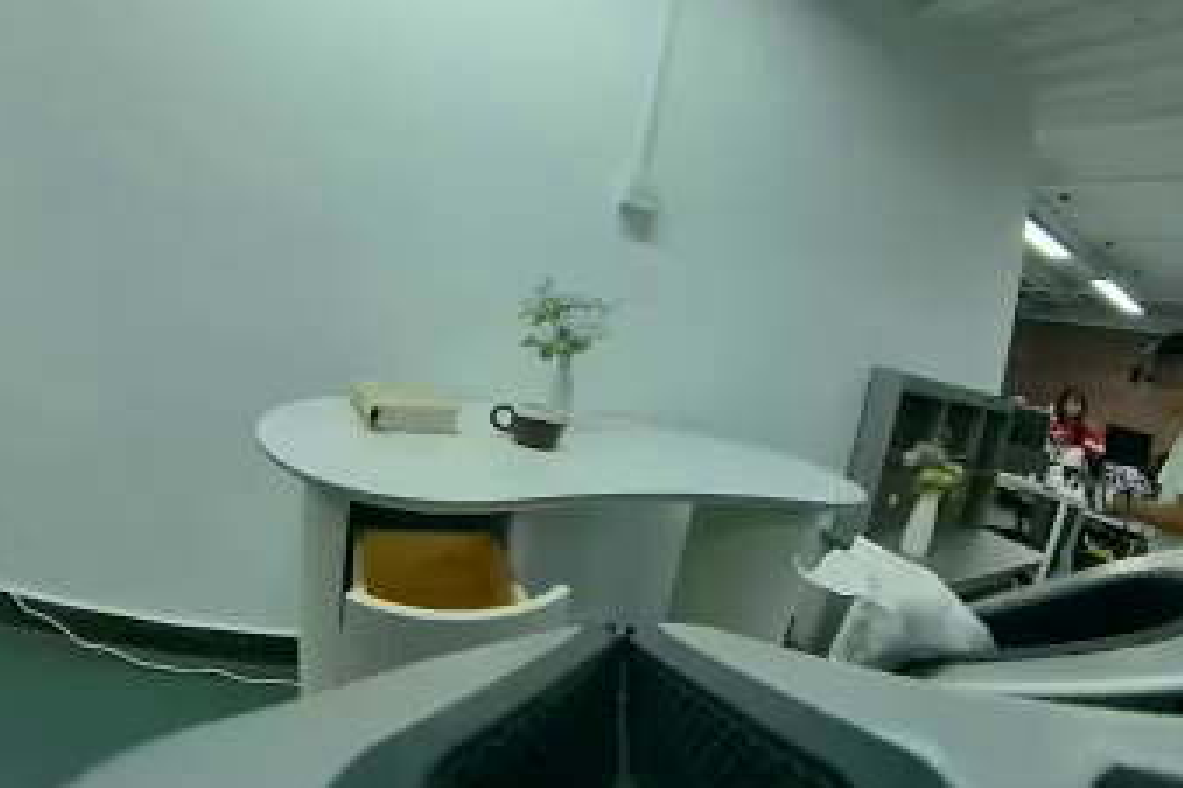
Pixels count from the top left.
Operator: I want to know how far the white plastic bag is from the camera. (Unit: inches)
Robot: 5.1
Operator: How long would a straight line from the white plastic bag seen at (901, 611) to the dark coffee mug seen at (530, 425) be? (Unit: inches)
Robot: 33.3
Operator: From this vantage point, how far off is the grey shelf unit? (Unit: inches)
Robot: 67.5
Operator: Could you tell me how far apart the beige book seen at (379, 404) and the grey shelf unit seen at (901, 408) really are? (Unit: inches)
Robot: 65.0
